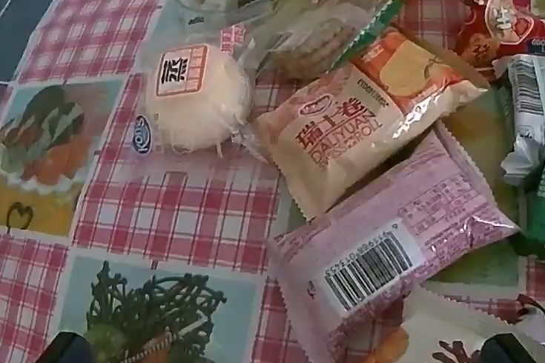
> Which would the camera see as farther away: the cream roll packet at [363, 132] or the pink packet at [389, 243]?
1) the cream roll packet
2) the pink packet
1) the cream roll packet
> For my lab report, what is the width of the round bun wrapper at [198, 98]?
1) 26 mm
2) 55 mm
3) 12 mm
2) 55 mm
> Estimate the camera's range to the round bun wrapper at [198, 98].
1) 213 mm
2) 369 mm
1) 213 mm
